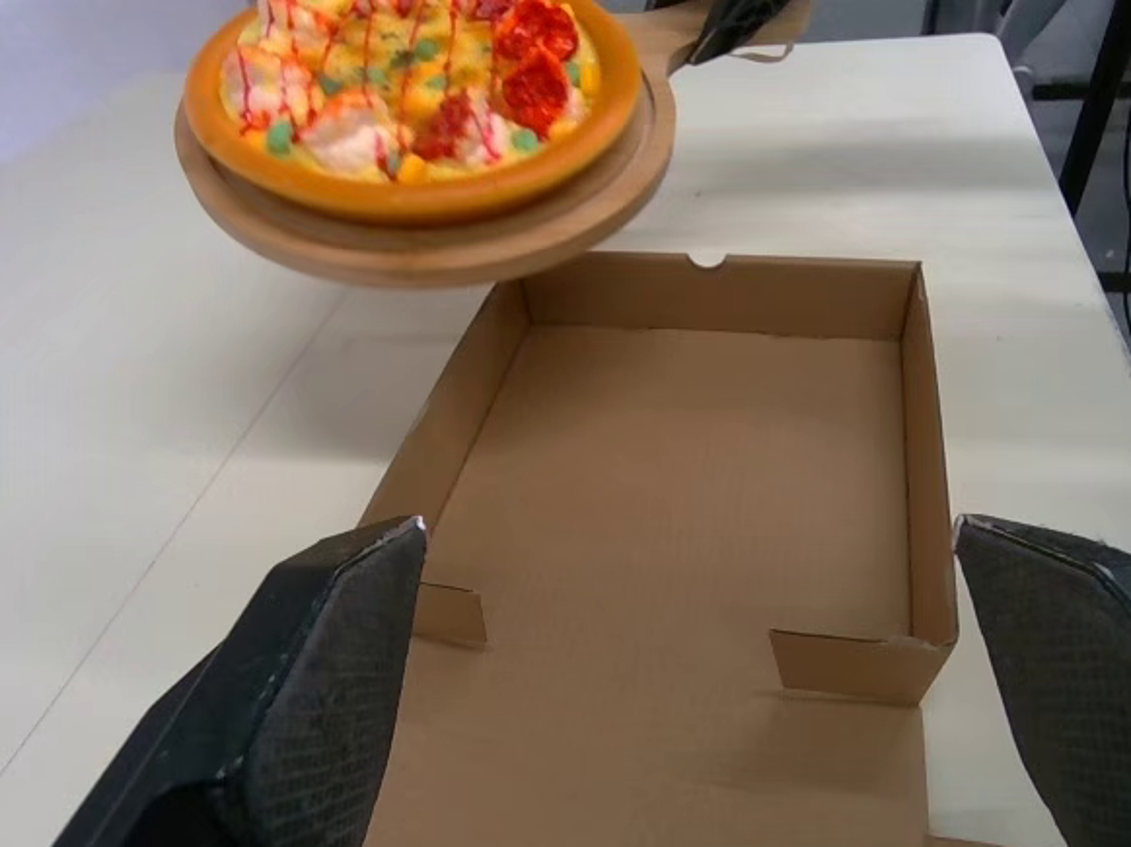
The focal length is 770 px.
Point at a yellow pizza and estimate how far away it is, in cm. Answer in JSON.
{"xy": [386, 92], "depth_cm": 27.0}
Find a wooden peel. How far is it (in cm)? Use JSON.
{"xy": [526, 242], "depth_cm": 25.7}
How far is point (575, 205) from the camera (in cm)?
26.5
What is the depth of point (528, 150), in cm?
26.2
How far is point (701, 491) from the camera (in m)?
0.32
